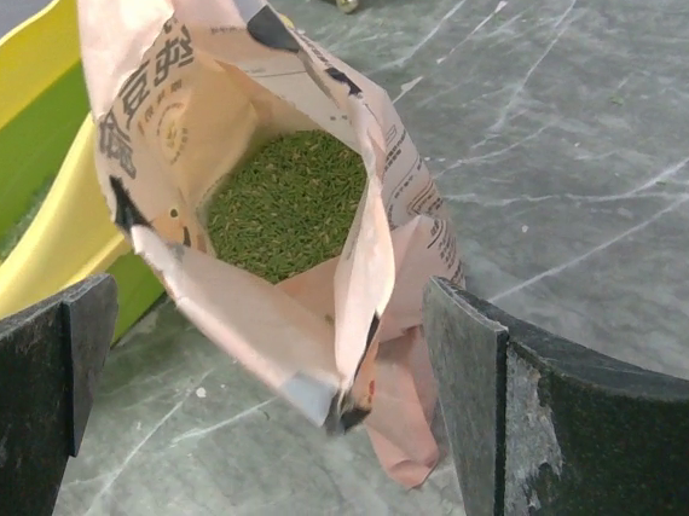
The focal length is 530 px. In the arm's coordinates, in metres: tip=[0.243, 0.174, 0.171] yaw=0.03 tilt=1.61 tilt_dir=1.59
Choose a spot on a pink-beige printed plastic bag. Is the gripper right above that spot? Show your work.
Pink-beige printed plastic bag: at (345, 376)
Going straight down, the gripper lands at: (390, 465)
Gap right in the picture ≈ 0.014 m (as if seen from straight overhead; perspective puts the point's pixel left of the landing spot)
Gap up in the picture ≈ -0.014 m (as if seen from straight overhead; perspective puts the point's pixel above the landing spot)
Picture right, in the arm's axes = (cos(yaw), sin(yaw)) = (cos(0.03), sin(0.03)) = (1.000, 0.030)
Picture up, in the arm's axes = (-sin(yaw), cos(yaw)) = (-0.030, 1.000)
Move = gap right · picture right + gap up · picture up = 0.014 · (1.000, 0.030) + (-0.014) · (-0.030, 1.000) = (0.014, -0.014) m
Goal = tip + move = (0.243, 0.174) + (0.014, -0.014) = (0.257, 0.160) m
Length of the move = √(0.014² + (-0.014)²) = 0.01980 m
Lined up (within 0.02 m)? 0.01980 < 0.02, so yes
